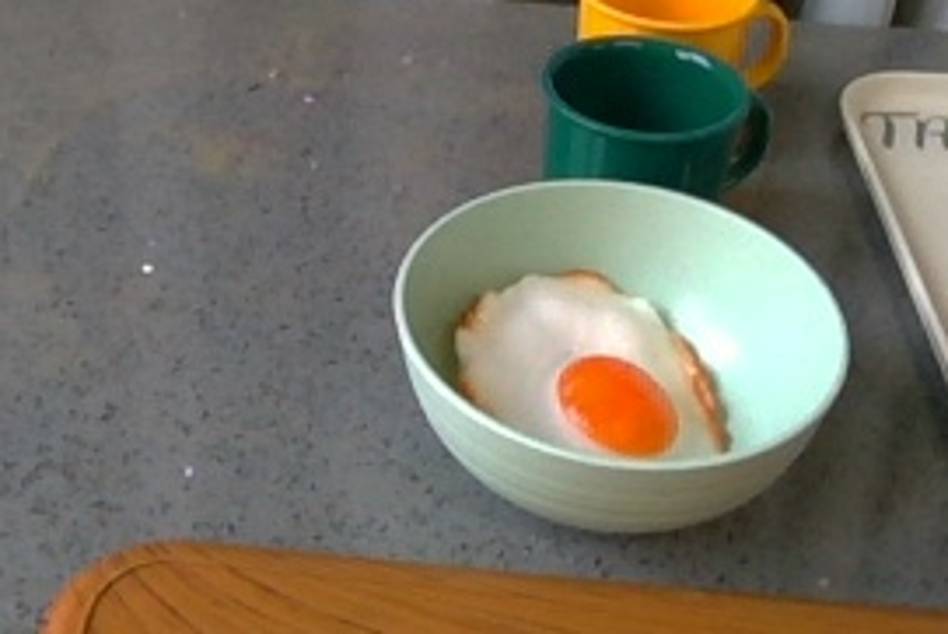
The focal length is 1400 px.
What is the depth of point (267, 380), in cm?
45.4
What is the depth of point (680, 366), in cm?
43.7
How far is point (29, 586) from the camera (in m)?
0.38
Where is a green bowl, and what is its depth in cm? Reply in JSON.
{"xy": [757, 313], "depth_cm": 43.1}
